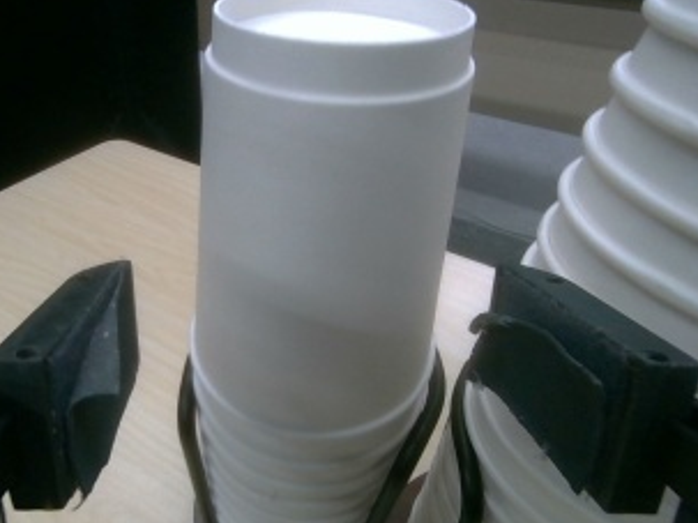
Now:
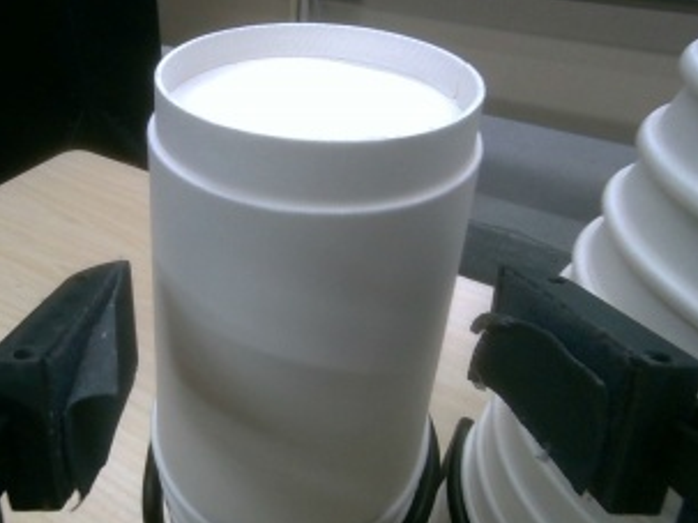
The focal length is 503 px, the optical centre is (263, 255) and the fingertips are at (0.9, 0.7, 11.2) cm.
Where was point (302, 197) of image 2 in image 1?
[328, 90]
